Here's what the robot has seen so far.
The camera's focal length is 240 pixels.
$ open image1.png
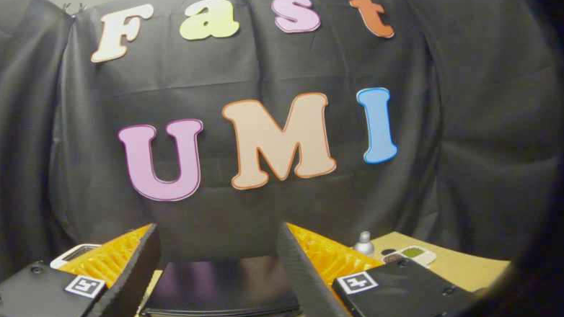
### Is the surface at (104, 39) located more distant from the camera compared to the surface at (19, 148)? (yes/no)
yes

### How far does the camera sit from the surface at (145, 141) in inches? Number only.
25.3

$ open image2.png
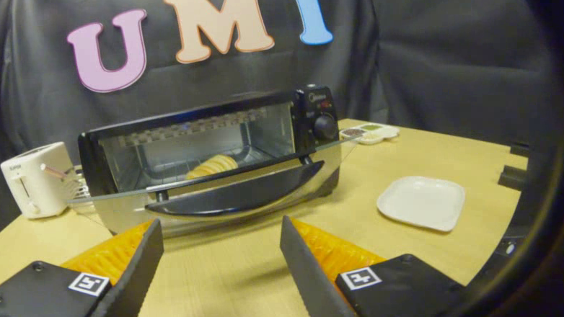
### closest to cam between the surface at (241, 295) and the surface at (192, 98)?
surface at (241, 295)

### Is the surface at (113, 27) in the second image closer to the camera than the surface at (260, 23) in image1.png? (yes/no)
yes

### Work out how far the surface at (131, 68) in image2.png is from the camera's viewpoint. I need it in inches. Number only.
22.4

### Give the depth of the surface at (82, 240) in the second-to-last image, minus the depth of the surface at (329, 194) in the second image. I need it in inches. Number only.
8.2

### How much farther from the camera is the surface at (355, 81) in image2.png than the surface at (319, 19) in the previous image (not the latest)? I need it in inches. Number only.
8.0

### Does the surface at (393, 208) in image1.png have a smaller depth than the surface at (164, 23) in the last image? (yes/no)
no

